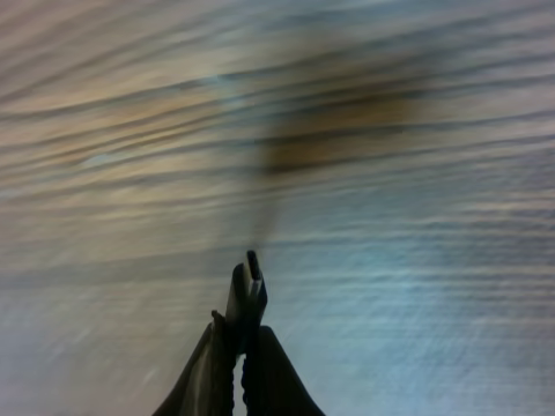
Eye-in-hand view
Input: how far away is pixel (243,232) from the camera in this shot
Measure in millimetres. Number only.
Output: 141
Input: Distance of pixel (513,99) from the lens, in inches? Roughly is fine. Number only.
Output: 4
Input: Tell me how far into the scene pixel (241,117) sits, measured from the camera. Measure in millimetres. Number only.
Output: 126
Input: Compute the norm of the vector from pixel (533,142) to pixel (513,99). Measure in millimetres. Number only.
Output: 14
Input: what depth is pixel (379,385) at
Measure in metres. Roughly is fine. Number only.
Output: 0.15
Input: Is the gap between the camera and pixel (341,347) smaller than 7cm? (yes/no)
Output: no
